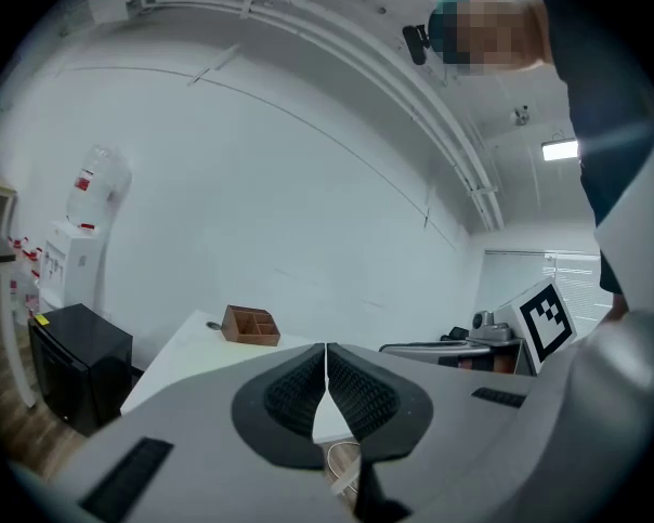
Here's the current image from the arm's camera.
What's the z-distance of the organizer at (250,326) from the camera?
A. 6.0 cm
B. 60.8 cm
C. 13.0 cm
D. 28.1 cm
B
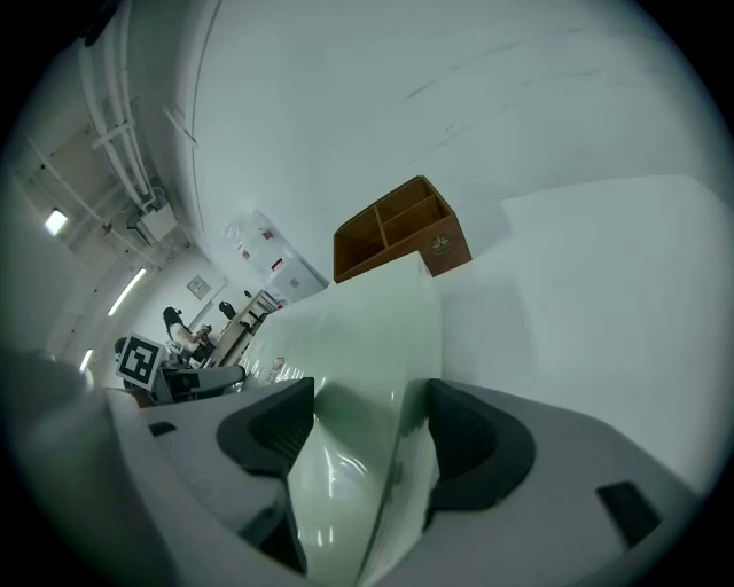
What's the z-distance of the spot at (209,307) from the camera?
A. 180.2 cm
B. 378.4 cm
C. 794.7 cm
B
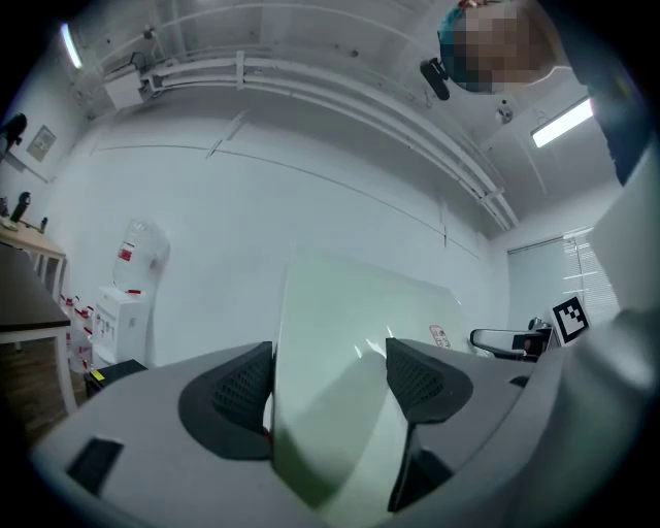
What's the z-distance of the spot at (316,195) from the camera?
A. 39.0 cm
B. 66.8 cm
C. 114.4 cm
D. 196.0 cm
C
